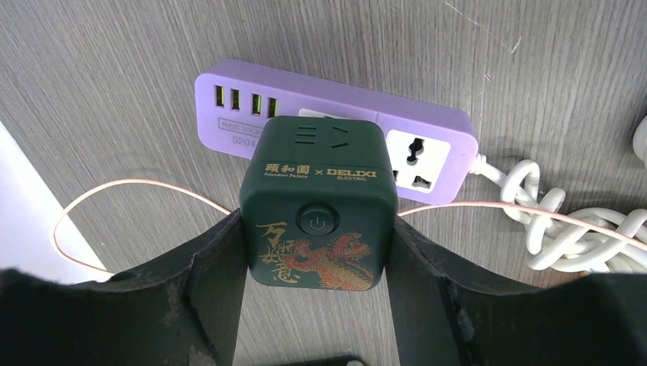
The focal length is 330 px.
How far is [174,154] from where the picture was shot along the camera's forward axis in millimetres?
253

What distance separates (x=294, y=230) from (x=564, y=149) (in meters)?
0.171

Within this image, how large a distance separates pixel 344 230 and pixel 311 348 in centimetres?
29.9

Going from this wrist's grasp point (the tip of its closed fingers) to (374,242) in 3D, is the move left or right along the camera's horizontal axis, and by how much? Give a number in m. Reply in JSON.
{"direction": "right", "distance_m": 0.021}

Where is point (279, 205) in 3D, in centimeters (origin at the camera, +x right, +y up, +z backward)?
(-1.6, -0.7, -11.5)

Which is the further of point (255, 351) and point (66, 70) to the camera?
point (255, 351)

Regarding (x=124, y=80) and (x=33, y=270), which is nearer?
(x=124, y=80)

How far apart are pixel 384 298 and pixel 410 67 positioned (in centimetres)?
20.2

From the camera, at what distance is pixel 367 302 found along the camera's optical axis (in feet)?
0.996

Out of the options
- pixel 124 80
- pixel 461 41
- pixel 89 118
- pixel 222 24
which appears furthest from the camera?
pixel 89 118

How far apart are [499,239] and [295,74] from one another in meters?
0.181

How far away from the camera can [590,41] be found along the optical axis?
0.527 ft

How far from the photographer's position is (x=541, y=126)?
187 millimetres

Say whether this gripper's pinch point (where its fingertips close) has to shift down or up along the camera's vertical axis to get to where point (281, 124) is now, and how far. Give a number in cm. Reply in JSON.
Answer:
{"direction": "up", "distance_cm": 4.4}

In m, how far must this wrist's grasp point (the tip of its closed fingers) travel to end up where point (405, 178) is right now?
0.065

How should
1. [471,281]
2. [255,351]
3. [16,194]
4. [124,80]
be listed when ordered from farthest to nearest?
1. [255,351]
2. [16,194]
3. [124,80]
4. [471,281]

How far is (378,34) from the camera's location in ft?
0.585

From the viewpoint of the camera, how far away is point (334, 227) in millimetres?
119

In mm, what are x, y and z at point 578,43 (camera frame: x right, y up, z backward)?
(126, 70, -162)

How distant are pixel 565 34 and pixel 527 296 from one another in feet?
0.568

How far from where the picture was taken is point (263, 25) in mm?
188

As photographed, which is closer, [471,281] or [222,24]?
[471,281]

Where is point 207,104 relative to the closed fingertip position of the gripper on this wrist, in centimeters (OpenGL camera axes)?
(-6.4, 6.2, -3.8)

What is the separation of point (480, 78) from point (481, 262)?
0.142 meters

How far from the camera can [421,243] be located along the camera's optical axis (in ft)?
0.347

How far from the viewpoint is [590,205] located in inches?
8.13

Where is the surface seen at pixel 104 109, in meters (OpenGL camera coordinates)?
(-0.164, 0.056, -0.244)
